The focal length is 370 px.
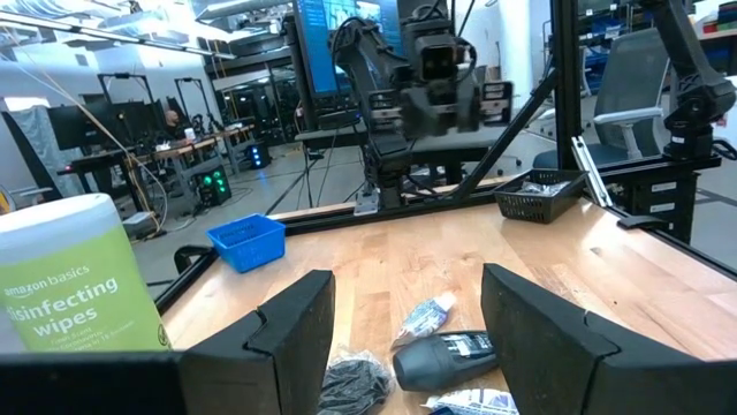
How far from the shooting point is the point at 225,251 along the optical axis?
654 mm

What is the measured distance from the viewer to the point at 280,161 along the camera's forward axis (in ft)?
18.588

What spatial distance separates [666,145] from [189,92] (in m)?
5.159

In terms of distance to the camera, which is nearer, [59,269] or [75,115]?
[59,269]

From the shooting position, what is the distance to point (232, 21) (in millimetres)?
4771

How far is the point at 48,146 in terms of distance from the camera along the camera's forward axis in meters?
3.423

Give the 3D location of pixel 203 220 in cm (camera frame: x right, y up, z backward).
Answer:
(-169.7, -9.2, -374.2)

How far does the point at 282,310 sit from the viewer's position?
7.4cm

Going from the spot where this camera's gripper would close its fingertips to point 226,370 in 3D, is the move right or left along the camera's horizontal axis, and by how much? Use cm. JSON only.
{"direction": "left", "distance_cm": 2.7}

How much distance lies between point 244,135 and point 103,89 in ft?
5.282

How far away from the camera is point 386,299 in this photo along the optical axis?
49.5 centimetres

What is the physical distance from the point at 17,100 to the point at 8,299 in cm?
473.8

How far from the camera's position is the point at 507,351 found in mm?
89

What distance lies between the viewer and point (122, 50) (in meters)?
4.415

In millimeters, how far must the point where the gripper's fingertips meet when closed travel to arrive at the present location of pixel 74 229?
336

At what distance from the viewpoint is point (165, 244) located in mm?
3293

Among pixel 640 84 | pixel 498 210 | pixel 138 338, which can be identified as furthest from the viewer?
pixel 640 84

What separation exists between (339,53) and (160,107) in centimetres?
428.2

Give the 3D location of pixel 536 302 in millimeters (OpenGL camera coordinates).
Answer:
(35, -19, -78)

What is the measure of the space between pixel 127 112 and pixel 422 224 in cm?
411.1

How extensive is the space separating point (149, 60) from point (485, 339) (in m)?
5.506

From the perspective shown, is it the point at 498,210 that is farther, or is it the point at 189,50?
the point at 189,50

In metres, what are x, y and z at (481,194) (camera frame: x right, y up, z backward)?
(0.226, 0.036, -0.765)

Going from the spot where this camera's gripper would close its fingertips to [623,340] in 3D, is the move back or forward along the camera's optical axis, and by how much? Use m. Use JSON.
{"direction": "back", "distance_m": 0.047}

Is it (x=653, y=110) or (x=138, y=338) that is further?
(x=653, y=110)

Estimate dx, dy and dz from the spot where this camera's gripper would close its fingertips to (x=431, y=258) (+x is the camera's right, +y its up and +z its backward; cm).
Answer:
(8.2, -5.4, -47.0)

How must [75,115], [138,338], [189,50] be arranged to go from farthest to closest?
1. [189,50]
2. [75,115]
3. [138,338]
